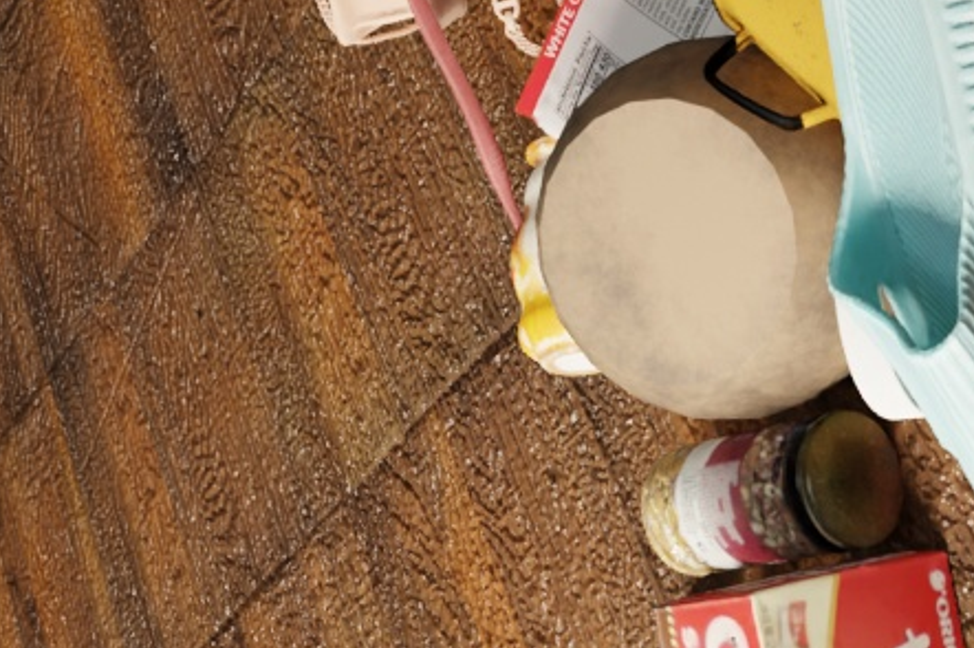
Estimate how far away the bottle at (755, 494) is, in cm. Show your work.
Opposite edges: (641, 522), (902, 471)
Actual size ≈ 11.1 cm
Size in the image = sqrt((902 - 641)^2 + (522 - 471)^2) = 266 px
Focal length ≈ 2020 px
Depth = focal length * actual size / size in the image = 2020 * 11.1 / 266 = 84.3 cm
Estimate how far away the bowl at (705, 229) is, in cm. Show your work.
Opposite edges: (693, 39), (693, 420)
Actual size ≈ 15.7 cm
Size in the image = 420 - 39 = 381 px
Depth = focal length * actual size / size in the image = 2020 * 15.7 / 381 = 83.2 cm
